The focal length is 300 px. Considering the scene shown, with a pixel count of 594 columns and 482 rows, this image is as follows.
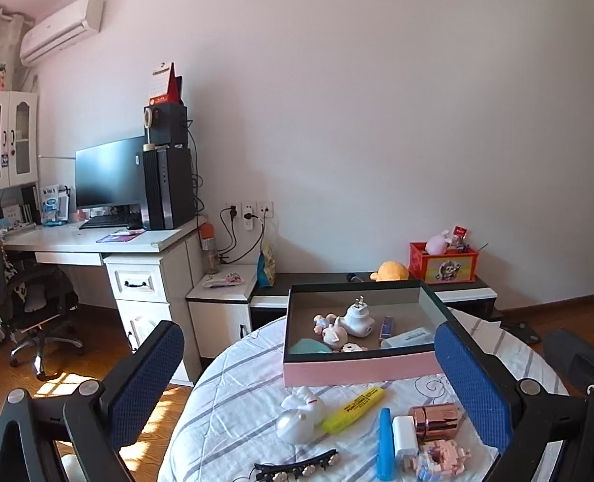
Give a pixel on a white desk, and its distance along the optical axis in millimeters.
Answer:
(117, 241), 1142 millimeters

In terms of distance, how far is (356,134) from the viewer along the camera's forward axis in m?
1.456

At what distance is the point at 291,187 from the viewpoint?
1540 millimetres

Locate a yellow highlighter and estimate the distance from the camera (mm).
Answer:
[353, 409], 332 mm

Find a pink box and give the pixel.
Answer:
(358,371)

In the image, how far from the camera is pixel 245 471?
0.253m

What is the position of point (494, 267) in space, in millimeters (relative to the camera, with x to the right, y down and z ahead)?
(1217, 167, 1577)

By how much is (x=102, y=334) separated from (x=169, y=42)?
1875mm

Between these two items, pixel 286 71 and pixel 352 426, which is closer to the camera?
pixel 352 426

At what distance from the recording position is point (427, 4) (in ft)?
4.034

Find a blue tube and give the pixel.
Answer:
[385,445]

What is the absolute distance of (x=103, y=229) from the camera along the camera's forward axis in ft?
4.553

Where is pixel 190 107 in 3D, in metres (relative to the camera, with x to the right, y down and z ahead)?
(-0.588, -0.722, 1.467)

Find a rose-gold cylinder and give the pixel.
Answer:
(436, 418)

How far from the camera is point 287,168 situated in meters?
1.518

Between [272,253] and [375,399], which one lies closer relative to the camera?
[375,399]

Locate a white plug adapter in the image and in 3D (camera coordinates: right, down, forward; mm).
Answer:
(359, 317), at (105, 131, 496)

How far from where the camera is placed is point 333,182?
4.991 feet

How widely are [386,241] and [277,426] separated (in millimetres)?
1391

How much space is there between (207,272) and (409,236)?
109.8 cm

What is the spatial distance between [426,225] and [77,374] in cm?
213.4

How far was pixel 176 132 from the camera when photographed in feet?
4.281

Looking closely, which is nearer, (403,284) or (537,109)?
(403,284)
